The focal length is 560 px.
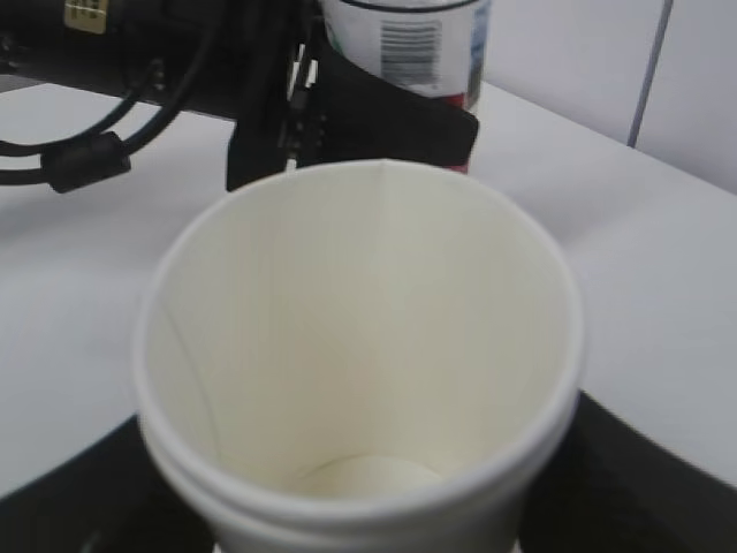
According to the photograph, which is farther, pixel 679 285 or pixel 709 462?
pixel 679 285

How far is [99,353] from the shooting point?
0.947ft

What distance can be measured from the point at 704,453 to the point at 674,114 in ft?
0.818

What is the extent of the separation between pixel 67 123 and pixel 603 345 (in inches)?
19.39

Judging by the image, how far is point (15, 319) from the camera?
31.2 cm

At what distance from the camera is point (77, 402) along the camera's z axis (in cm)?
26.3

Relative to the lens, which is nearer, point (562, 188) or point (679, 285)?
point (679, 285)

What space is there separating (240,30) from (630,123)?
316mm

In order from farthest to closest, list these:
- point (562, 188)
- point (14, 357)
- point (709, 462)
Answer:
point (562, 188) → point (14, 357) → point (709, 462)

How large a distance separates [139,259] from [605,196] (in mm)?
301

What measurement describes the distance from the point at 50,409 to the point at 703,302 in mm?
321

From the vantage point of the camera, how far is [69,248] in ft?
1.197

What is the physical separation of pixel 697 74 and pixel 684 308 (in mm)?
167

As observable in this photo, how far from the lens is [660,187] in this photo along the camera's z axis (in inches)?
14.99

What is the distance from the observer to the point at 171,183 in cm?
42.5

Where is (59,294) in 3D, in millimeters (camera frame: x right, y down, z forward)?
(-180, 22, 328)

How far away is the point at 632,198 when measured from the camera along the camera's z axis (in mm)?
372

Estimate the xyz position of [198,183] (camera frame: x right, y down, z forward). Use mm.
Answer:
(-129, -54, 422)

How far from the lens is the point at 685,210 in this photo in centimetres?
35.8

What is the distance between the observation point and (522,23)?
18.41 inches

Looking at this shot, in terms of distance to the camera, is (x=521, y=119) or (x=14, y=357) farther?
(x=521, y=119)

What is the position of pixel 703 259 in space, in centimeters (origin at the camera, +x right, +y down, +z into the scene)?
(18.5, 0.2, 31.8)

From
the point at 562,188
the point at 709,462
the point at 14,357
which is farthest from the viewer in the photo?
the point at 562,188
